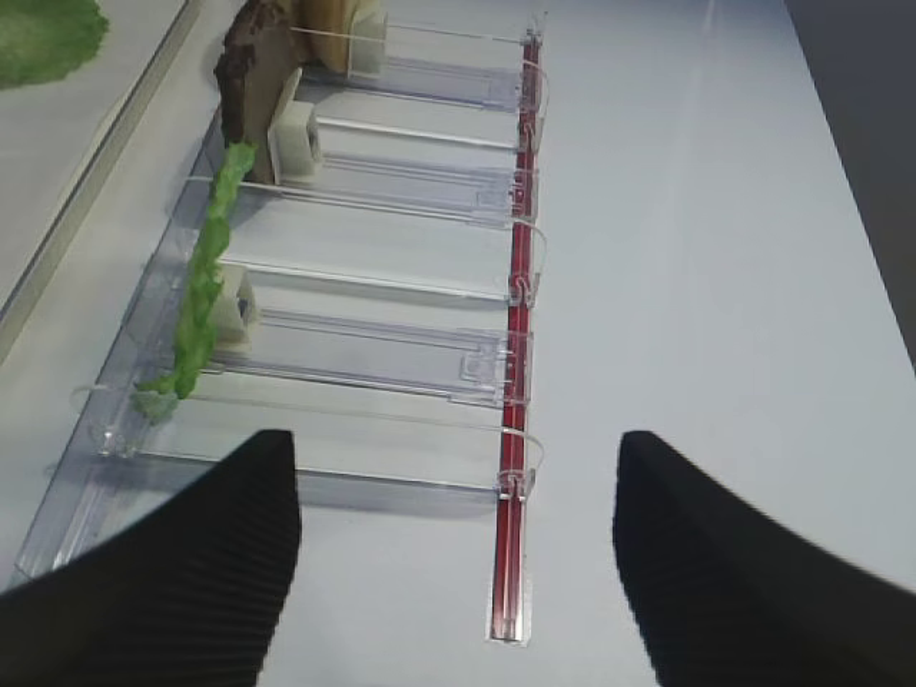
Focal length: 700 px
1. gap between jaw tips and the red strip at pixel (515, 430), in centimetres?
19.5 centimetres
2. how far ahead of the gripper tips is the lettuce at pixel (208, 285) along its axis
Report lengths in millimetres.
110 millimetres
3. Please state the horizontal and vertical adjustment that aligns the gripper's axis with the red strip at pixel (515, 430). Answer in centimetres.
2.6 centimetres right, 9.3 centimetres down
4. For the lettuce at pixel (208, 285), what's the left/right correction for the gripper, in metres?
0.081 metres left
